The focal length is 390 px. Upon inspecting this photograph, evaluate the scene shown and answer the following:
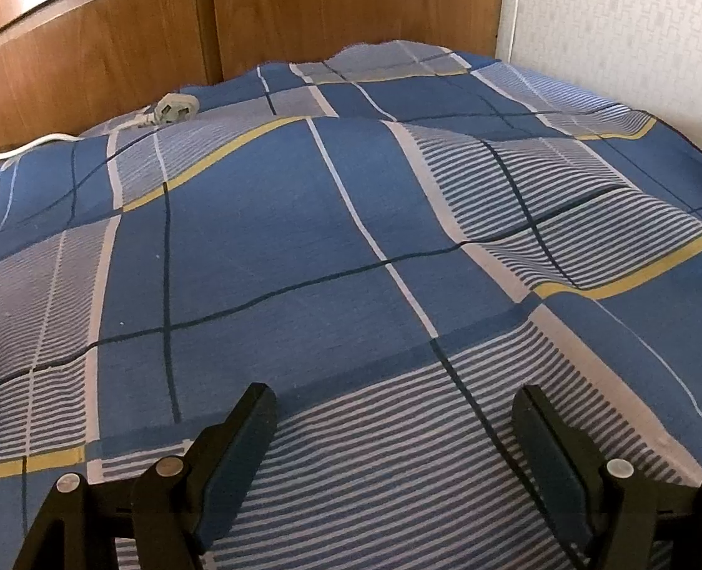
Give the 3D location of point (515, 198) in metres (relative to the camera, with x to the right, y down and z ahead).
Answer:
(0.076, -0.041, 0.165)

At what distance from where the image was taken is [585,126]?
265 millimetres

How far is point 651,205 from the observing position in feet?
0.469

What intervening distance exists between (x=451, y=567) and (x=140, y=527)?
0.243 ft

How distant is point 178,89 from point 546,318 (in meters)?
0.416

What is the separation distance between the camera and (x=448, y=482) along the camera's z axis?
94 millimetres

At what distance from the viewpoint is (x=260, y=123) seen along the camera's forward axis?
19.7 centimetres

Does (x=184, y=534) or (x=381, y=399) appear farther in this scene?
(x=381, y=399)

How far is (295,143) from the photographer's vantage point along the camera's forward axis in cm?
18.8

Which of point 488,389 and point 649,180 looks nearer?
point 488,389

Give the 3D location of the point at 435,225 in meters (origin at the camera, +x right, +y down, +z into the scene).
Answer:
(0.039, -0.028, 0.174)

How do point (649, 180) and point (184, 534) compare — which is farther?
point (649, 180)

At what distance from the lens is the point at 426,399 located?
114 mm

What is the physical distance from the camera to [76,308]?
148mm

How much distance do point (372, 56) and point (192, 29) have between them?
0.664 ft

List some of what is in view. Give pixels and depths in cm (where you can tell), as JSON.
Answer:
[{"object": "plug", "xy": [173, 108], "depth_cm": 26.1}, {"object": "white wall", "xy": [682, 5]}]

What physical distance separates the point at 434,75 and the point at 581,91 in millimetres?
155

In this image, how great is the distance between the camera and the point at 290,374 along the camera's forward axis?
12.4 centimetres
